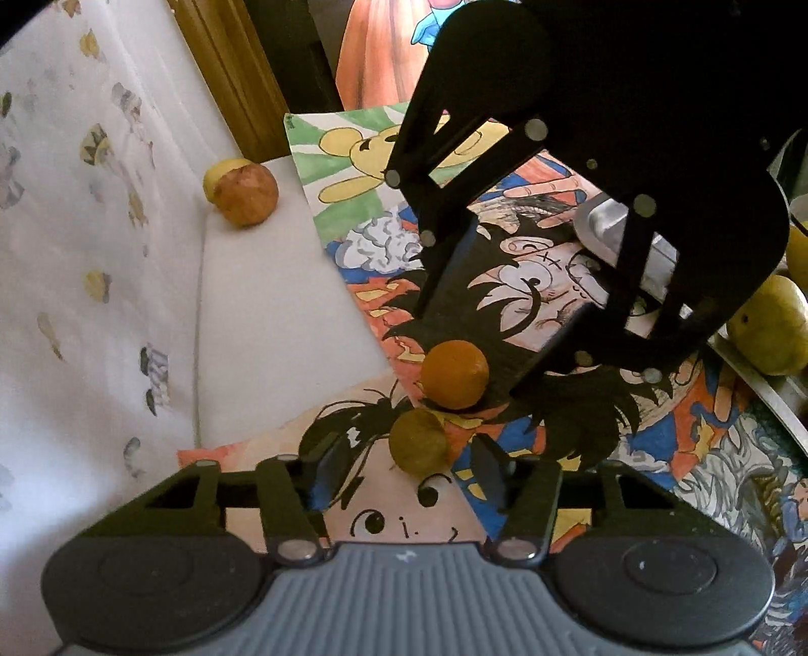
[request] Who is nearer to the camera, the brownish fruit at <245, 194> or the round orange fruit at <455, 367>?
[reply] round orange fruit
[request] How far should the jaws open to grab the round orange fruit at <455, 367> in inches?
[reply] 1.3
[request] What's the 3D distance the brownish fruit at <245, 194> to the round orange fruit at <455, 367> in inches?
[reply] 10.5
